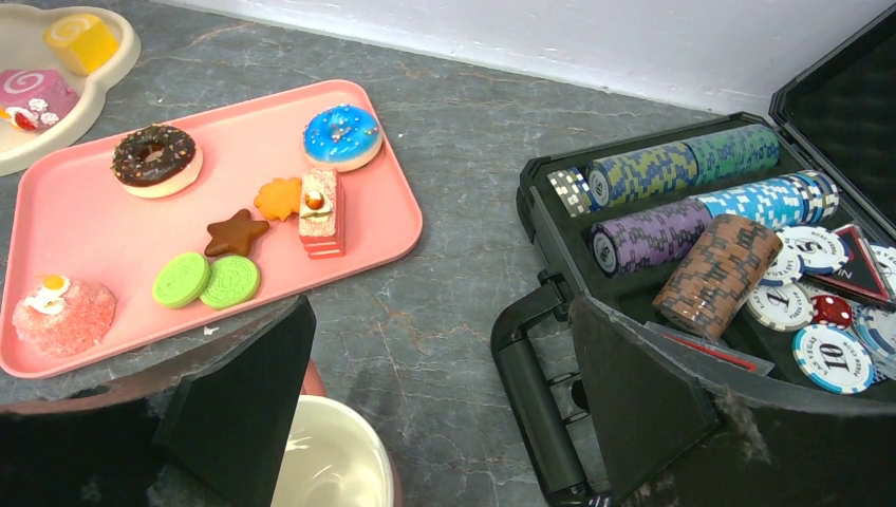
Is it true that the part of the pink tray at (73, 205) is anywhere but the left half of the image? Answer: no
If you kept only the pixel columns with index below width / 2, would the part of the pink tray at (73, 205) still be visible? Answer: yes
